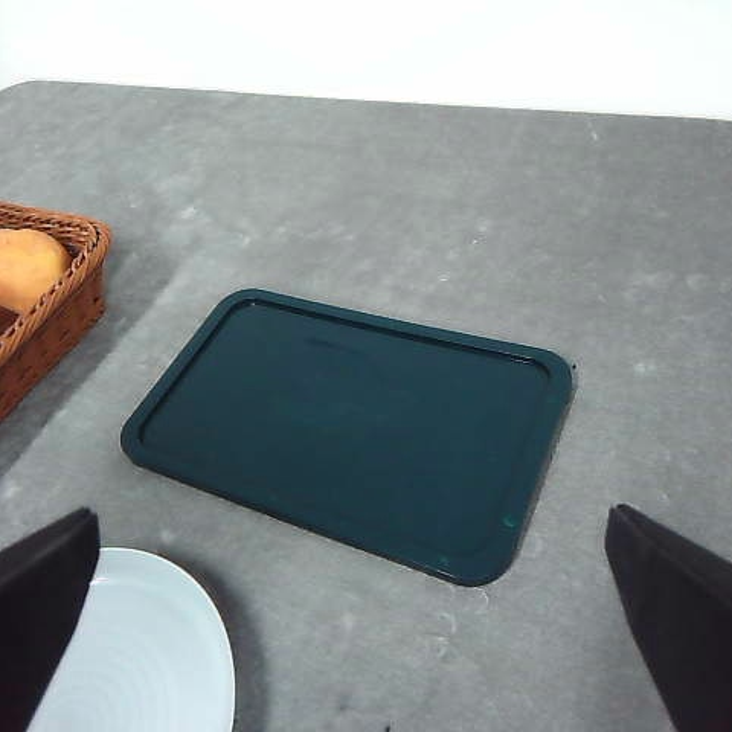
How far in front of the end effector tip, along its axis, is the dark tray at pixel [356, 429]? roughly 28.4 centimetres
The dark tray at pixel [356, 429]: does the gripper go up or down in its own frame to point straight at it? down
